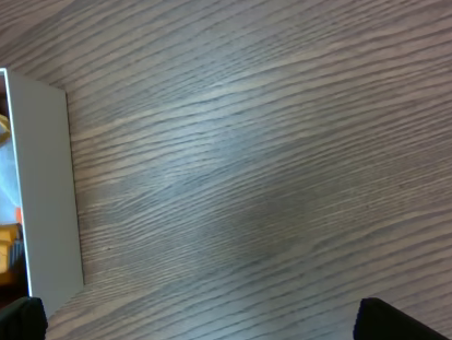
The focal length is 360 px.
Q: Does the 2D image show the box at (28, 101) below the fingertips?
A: no
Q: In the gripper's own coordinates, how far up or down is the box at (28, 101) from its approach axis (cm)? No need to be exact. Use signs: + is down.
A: -2
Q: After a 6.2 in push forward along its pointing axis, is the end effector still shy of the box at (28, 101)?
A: yes
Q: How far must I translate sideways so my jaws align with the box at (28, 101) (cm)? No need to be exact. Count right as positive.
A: -13
